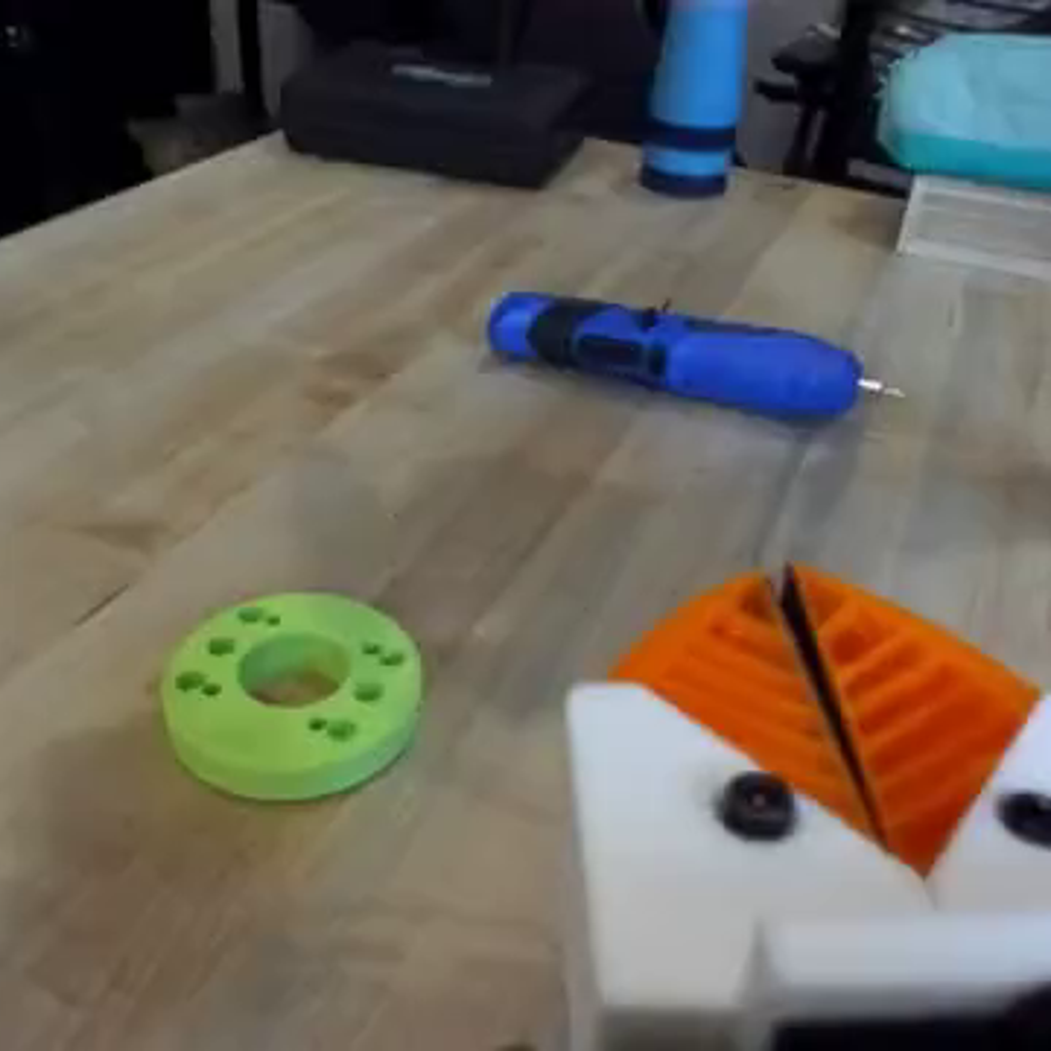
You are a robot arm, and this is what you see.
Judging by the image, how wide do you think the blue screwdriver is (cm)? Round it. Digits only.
4
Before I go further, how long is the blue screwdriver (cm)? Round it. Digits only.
20
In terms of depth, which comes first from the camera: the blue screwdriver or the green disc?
green disc
